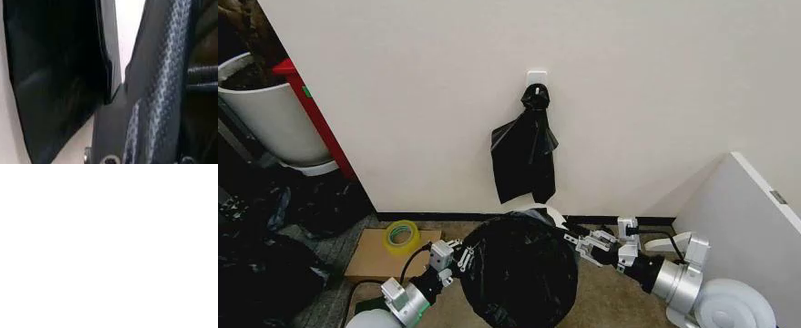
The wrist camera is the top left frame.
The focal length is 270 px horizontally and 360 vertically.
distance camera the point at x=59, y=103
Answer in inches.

15.1 inches

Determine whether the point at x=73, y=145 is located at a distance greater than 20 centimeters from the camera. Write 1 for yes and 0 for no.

1

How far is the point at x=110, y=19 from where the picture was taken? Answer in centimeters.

44.3 centimeters

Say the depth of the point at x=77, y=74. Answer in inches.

15.4 inches

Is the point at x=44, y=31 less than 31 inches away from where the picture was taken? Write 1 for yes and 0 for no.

1

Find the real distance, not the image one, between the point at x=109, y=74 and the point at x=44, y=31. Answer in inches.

4.2 inches

